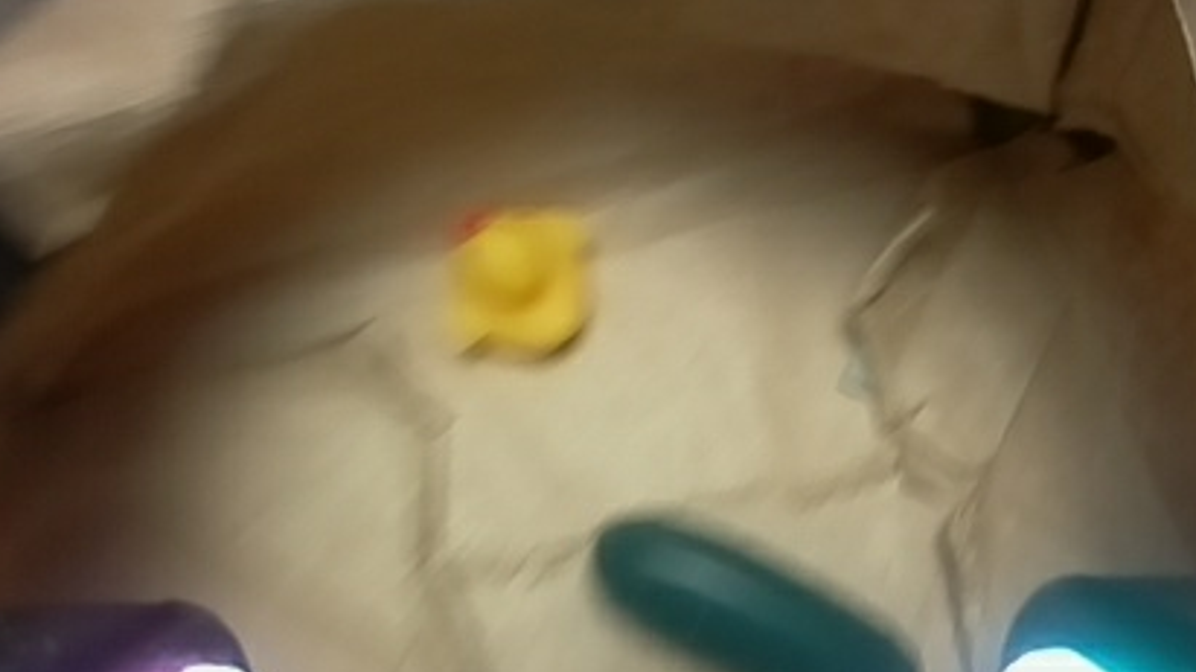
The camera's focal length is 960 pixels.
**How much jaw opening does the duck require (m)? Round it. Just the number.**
0.03

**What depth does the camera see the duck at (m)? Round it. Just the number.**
0.20

